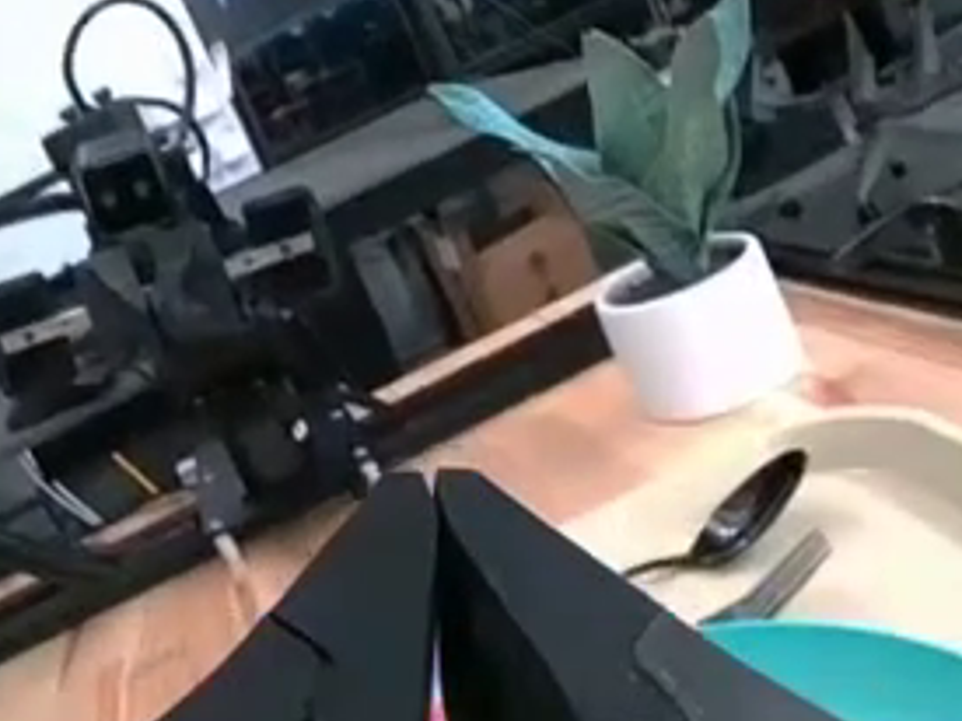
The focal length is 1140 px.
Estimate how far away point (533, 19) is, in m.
3.548
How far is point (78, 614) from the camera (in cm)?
74.8
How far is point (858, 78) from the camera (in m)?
3.047
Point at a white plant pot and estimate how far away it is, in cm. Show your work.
Position in the image: (704, 341)
Edge pixels: (620, 362), (782, 297)
Span in pixels = √((782 − 620)² + (362 − 297)²) = 175 px
Actual span ≈ 9.4 cm
Depth = focal length × actual span / span in pixels = 1140 × 9.4 / 175 = 61.2 cm
